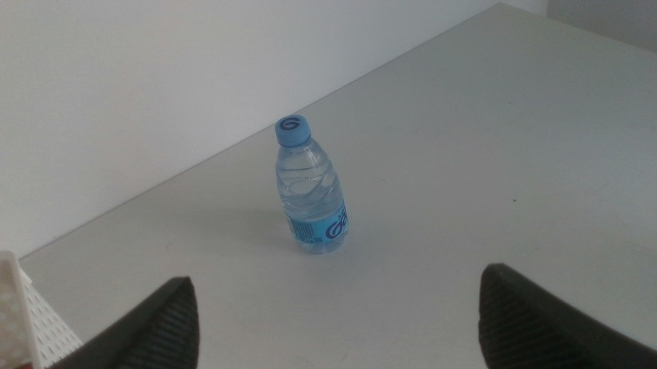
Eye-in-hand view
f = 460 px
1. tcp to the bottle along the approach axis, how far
About 31.8 cm along the axis.
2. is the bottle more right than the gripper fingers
no
